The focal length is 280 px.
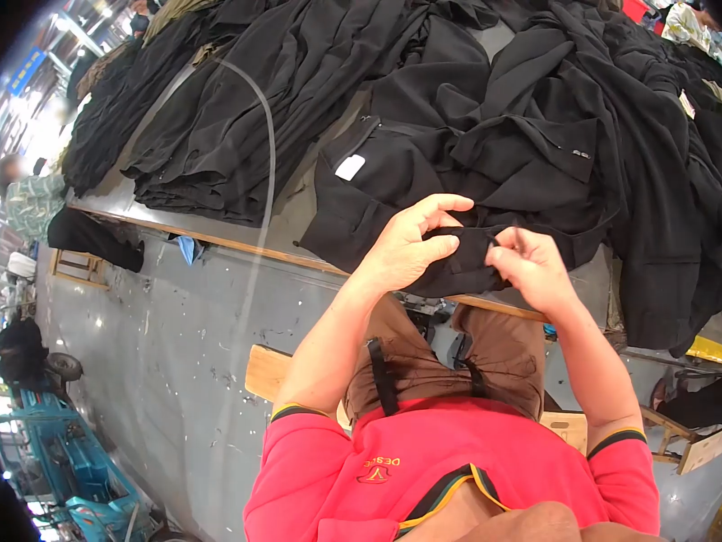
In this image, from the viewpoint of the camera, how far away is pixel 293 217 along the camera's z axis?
0.370m

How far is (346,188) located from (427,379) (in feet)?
1.112

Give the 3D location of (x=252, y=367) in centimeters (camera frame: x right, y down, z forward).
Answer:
(-28.1, 24.2, 63.8)

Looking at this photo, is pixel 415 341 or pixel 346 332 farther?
pixel 415 341

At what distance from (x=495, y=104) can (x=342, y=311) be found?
32.2cm

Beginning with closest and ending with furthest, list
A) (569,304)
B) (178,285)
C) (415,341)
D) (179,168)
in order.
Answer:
(569,304) < (179,168) < (415,341) < (178,285)

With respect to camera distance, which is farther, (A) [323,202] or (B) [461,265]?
(A) [323,202]

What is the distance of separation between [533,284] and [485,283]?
0.180 feet

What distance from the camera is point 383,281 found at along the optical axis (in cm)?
26.3

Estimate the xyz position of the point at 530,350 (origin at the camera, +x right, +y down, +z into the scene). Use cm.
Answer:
(31.9, 14.9, 43.6)

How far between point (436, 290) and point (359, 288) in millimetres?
84

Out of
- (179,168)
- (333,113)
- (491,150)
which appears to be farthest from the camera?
(333,113)

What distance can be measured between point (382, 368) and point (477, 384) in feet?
0.556

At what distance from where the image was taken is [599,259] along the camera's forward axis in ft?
0.903

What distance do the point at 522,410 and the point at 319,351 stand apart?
1.180 feet

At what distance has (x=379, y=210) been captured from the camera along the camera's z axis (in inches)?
12.49

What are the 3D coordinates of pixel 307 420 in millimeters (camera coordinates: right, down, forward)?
(-60, 159, 261)

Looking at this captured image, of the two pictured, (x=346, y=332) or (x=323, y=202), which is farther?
(x=323, y=202)

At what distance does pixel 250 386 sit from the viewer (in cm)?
62.0

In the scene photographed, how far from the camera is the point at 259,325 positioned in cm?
124.1

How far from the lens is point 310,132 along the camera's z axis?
37.0cm

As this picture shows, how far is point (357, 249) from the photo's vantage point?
0.325 m

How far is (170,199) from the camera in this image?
1.277ft
